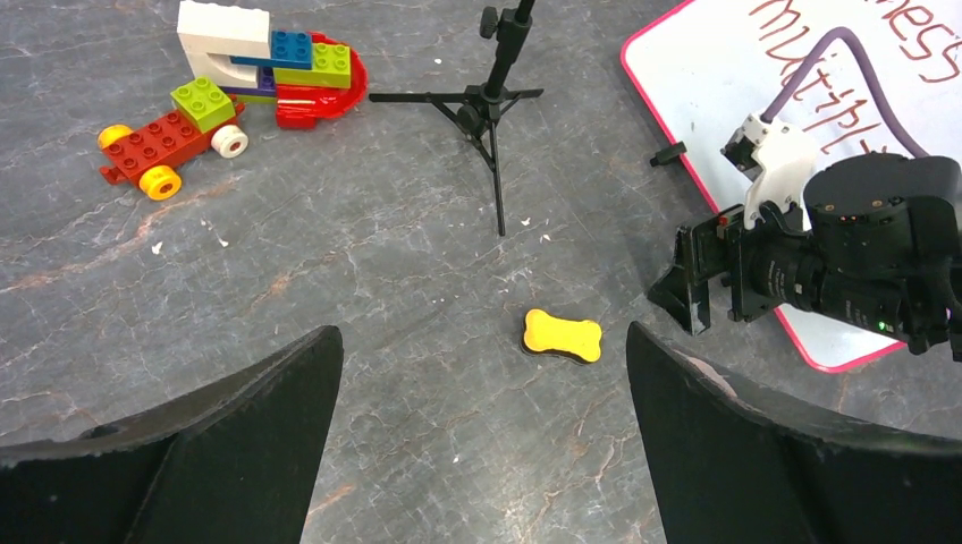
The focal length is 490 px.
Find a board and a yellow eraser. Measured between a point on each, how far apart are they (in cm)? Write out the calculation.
Board: at (712, 59), depth ≈ 52.6 cm
Yellow eraser: at (559, 337), depth ≈ 42.7 cm
Difference across the image ≈ 33.9 cm
Depth difference = 52.6 − 42.7 = 9.9 cm
Total distance = √(difference across the image² + depth difference²) = √(33.9² + 9.9²) = 35.3 cm
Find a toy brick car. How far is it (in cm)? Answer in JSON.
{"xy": [149, 152], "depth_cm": 37.7}
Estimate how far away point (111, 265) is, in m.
0.369
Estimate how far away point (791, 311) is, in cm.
48.9
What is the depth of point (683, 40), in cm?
53.8
